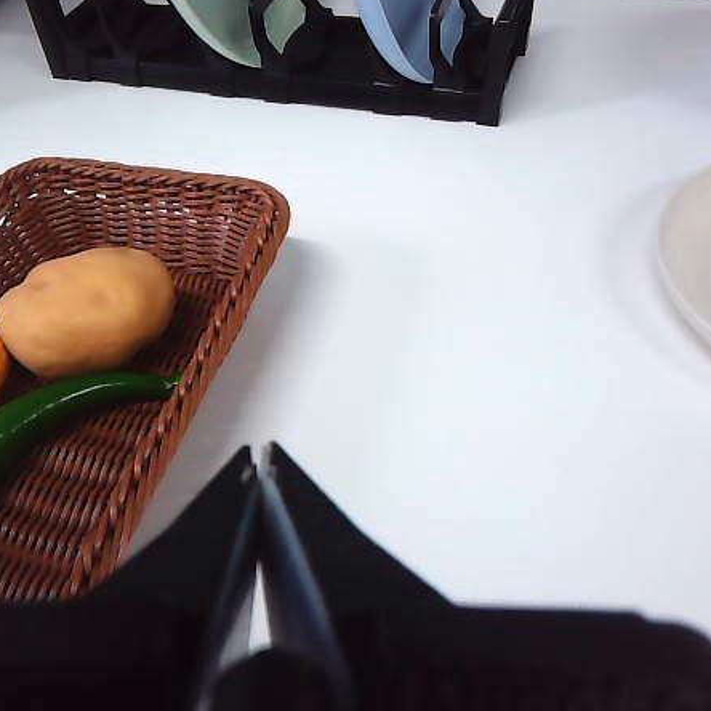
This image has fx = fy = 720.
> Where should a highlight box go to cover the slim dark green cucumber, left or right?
Left.
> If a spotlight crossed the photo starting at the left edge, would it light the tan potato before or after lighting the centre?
Before.
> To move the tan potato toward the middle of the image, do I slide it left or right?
Right.
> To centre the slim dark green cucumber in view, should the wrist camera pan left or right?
Left.
